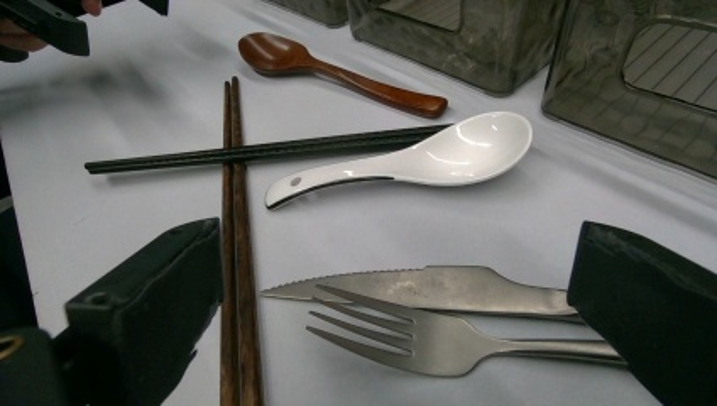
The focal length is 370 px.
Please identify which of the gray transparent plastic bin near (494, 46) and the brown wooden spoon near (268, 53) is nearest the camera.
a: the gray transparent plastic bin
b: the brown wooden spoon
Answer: a
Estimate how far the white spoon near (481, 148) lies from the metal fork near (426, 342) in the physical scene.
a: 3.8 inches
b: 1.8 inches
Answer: a
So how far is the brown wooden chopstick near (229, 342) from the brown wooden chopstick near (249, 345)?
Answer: 0.4 inches
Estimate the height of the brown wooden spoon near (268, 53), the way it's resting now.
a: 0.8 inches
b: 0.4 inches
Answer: a
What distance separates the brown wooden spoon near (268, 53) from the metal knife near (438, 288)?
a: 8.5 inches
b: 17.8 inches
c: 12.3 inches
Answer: a
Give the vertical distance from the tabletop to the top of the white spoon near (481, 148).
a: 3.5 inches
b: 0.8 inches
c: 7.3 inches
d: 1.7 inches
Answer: b
